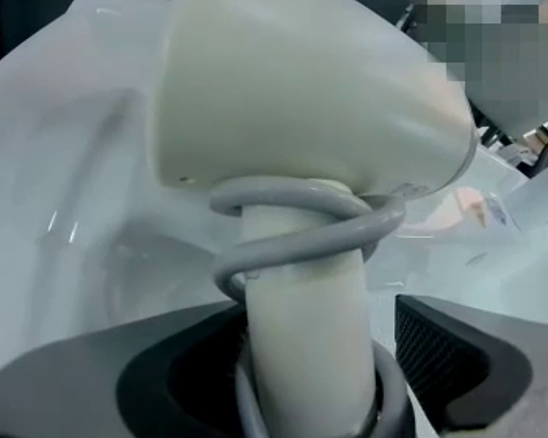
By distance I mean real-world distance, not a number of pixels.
range the spot at pixel (x=124, y=66) to the spot at pixel (x=342, y=244): 14.1 cm
the spot at pixel (x=368, y=180) distance from viewpoint: 6.8 cm
camera range to the spot at pixel (x=404, y=50): 5.1 cm
the spot at pixel (x=437, y=94) camera range: 5.6 cm
